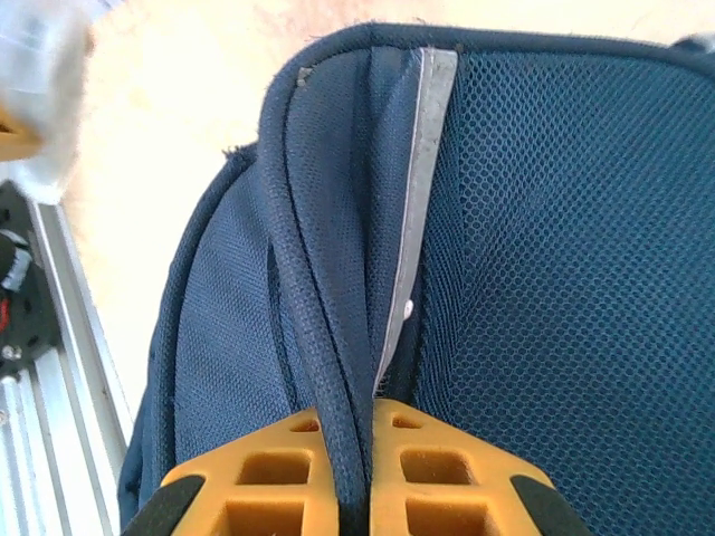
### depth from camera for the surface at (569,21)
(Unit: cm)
32 centimeters, roughly.

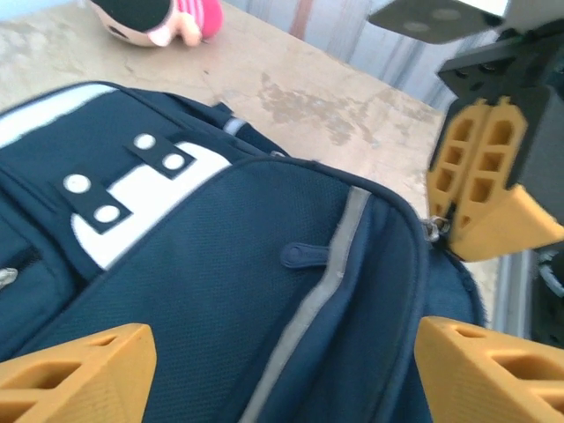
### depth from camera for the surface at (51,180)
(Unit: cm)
24 centimeters, roughly.

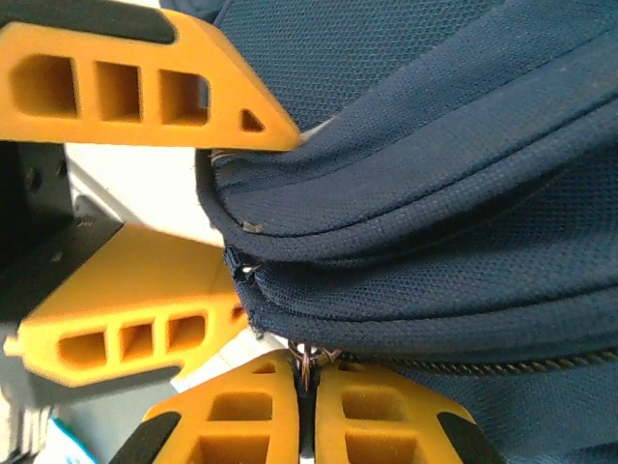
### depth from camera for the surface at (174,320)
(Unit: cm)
10 centimeters, roughly.

